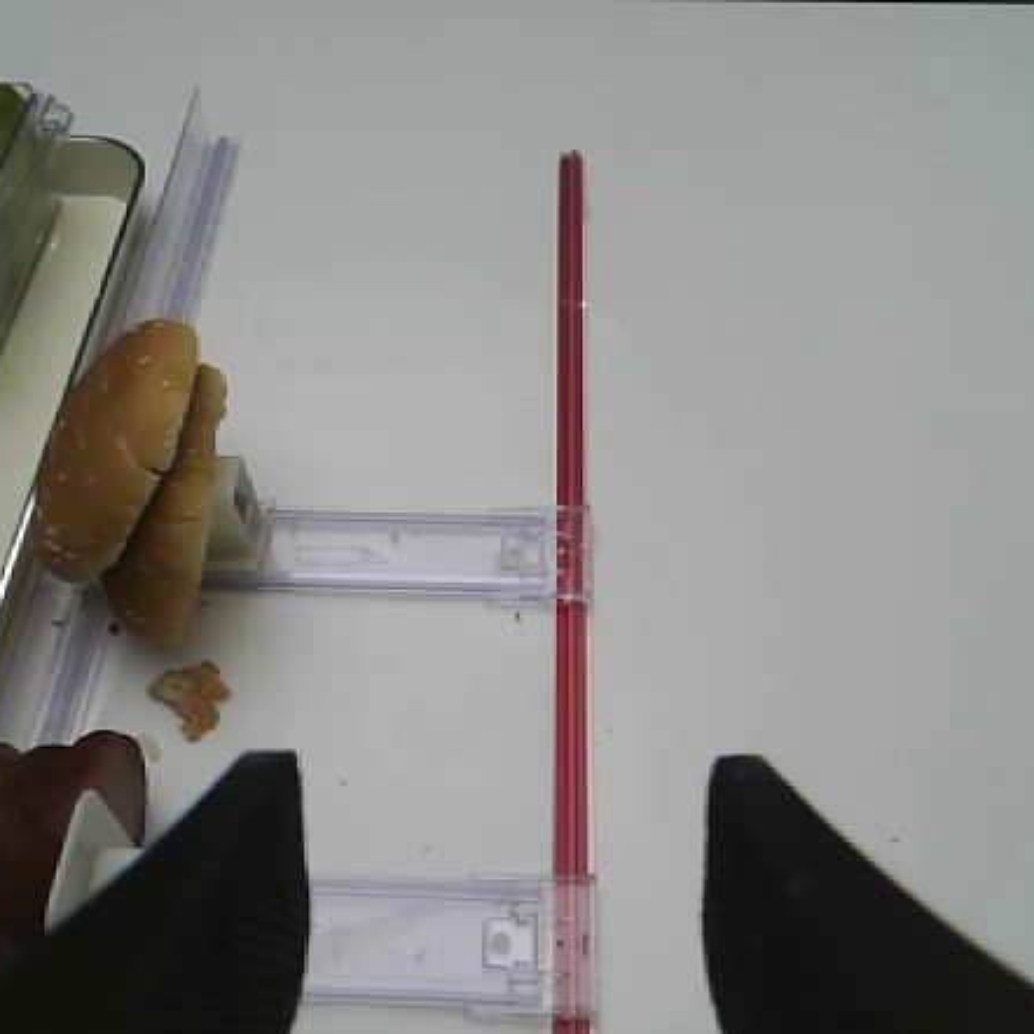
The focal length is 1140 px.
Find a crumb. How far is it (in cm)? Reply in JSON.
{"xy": [190, 691], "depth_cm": 37.0}
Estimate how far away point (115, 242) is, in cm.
46.7
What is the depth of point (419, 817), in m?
0.347
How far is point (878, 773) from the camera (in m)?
0.356
